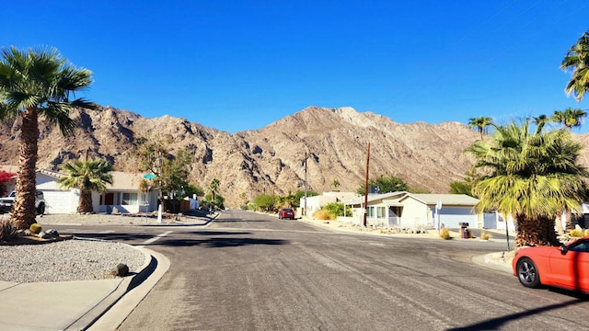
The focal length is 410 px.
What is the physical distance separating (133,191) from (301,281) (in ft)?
125

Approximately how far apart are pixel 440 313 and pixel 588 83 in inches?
653

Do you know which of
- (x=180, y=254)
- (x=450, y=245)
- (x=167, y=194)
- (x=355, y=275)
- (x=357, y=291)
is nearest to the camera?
(x=357, y=291)

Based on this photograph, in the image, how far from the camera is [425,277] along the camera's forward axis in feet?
32.8

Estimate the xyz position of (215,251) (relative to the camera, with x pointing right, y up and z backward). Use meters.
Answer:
(-2.80, -3.07, -14.50)

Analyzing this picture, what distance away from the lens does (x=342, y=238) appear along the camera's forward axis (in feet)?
74.9

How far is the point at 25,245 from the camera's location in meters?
12.5

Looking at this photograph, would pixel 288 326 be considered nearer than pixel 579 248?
Yes

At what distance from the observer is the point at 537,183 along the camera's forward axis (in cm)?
1330

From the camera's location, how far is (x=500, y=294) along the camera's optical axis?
8.17m

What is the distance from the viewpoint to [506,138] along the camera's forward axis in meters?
14.3

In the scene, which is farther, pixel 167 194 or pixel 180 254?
pixel 167 194

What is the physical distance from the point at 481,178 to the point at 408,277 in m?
7.17

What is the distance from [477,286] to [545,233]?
657 centimetres

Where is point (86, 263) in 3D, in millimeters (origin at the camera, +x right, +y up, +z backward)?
(-5198, -2444, -10148)

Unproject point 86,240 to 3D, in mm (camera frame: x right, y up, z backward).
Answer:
(-8071, -2904, -15758)

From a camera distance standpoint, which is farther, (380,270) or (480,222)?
(480,222)

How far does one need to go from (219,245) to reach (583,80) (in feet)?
54.4

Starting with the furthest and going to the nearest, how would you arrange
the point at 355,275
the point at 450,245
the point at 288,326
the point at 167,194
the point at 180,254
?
the point at 167,194, the point at 450,245, the point at 180,254, the point at 355,275, the point at 288,326

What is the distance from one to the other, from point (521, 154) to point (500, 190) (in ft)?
4.57

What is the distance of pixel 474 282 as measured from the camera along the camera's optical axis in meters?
9.51

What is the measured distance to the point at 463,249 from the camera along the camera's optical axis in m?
19.2

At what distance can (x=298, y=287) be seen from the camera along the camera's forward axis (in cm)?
834
